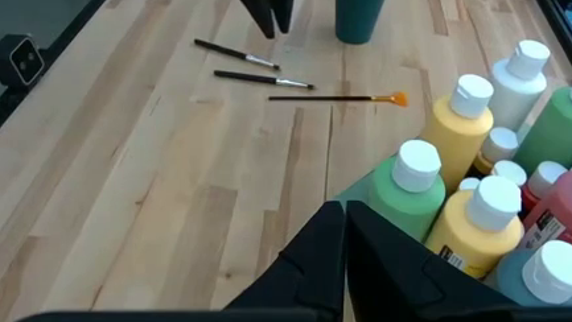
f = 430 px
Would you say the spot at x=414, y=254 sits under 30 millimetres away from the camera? No.
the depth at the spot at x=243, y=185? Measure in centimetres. Approx. 44.8 centimetres.
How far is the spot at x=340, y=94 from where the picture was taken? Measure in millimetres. Approx. 548 millimetres.
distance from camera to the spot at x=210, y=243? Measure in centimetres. Approx. 40.2 centimetres.
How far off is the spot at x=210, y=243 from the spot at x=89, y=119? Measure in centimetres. Approx. 22.0 centimetres.
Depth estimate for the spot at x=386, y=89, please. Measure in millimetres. Approx. 560 millimetres.
